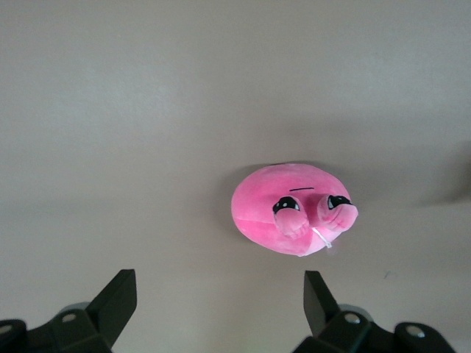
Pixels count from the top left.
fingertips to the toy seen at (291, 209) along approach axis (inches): 7.5
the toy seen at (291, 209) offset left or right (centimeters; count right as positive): +7.7
